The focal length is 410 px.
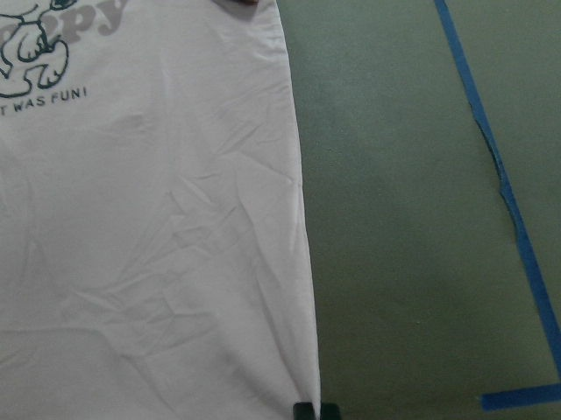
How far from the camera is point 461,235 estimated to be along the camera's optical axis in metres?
0.310

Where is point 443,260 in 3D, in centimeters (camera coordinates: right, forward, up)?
(12.1, 30.4, -3.9)

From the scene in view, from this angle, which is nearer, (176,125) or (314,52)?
(176,125)

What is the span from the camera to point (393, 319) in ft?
0.961

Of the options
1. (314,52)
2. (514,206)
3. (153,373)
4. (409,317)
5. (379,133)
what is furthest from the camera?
(314,52)

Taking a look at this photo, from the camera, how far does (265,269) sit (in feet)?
0.897

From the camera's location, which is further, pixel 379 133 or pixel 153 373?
pixel 379 133

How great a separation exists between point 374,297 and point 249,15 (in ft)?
0.906

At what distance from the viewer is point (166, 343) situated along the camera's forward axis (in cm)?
26.7

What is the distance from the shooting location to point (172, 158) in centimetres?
31.0

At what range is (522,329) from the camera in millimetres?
282

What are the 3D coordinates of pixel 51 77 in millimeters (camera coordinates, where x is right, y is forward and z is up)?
(-193, 339, 110)

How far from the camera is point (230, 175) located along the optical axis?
30.6 cm

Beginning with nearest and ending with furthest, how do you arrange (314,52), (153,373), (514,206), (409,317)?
(153,373)
(409,317)
(514,206)
(314,52)

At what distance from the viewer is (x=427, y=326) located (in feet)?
0.948

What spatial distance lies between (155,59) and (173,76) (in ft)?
0.076

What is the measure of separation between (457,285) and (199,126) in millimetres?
230

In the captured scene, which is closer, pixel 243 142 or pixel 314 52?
pixel 243 142

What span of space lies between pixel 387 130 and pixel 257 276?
171 mm

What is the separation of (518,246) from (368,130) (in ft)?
0.482

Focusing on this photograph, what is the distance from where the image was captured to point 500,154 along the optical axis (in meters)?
0.329

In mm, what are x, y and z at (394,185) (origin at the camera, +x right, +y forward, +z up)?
(91, 328, 18)

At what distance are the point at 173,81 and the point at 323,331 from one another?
232 mm
